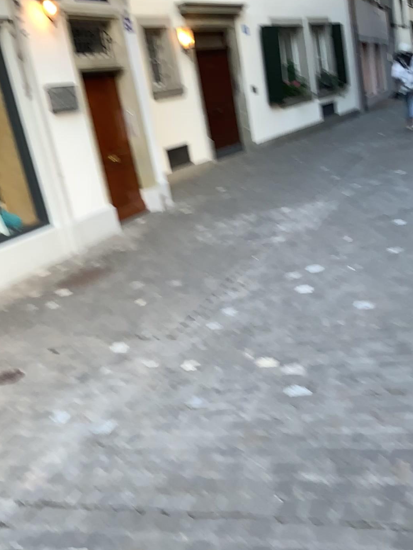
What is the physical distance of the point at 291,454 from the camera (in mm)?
2337

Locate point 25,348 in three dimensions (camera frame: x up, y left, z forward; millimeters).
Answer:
(-506, 1250, 4330)

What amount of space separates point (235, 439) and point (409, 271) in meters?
2.11

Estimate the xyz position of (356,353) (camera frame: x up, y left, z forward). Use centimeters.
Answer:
(-39, -73, 309)

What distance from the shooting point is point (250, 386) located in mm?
3014

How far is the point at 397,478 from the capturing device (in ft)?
6.71

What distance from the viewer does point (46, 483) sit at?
2.55 m

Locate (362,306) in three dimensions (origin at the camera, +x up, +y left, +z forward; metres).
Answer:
(-0.19, -0.91, 3.71)

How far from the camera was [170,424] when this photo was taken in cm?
281

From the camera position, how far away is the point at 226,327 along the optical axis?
12.9ft

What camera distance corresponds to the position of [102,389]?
3392 millimetres

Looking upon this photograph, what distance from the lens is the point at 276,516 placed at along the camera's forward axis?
78.8 inches

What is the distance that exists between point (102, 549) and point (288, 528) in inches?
24.4

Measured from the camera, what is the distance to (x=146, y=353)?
3784 mm
